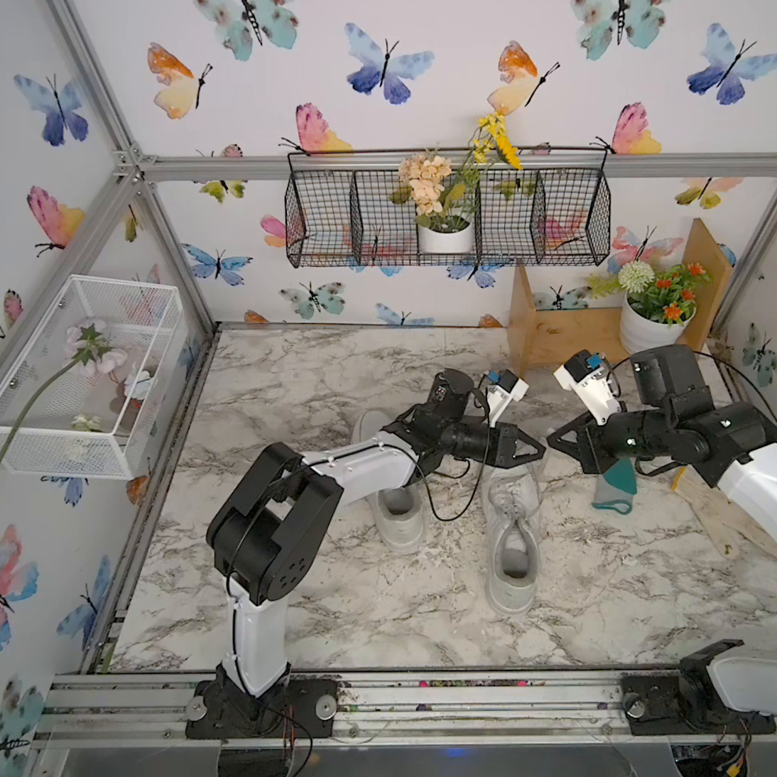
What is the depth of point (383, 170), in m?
0.943
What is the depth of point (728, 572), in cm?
87.9
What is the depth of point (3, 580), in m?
0.699
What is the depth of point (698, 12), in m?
0.798
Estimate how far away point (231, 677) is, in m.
0.630
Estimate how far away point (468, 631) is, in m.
0.826
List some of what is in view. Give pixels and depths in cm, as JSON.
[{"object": "white pot peach flowers", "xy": [439, 191], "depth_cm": 84.0}, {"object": "aluminium front rail", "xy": [62, 719], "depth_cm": 75.1}, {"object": "white wire mesh basket", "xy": [96, 388], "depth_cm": 75.3}, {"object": "pink artificial flower stem", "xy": [94, 352], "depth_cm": 75.7}]
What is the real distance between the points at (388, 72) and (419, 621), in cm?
87.2
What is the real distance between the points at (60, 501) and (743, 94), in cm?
126.8
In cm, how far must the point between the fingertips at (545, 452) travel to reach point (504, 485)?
10.6
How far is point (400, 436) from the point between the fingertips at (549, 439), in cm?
21.2
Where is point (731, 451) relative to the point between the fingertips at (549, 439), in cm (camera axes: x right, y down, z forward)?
12.3, -1.8, -24.6
